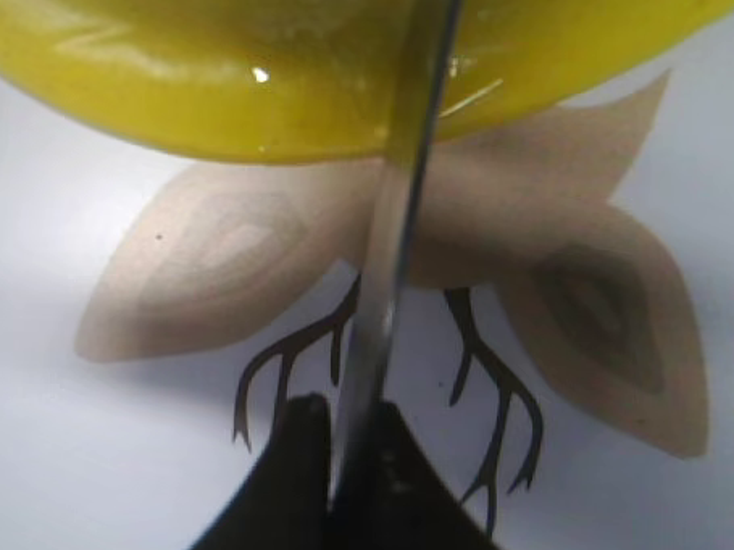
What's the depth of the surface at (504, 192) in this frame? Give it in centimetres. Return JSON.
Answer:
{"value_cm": 16.9}
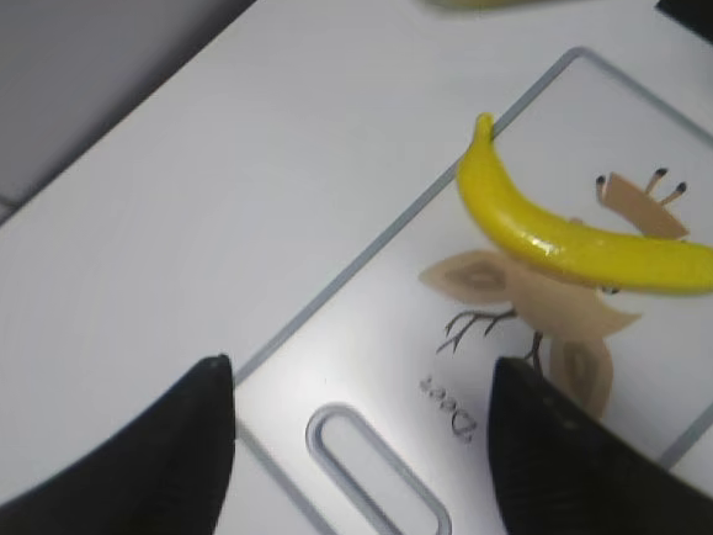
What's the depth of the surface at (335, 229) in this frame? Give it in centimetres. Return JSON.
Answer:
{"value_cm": 41.7}
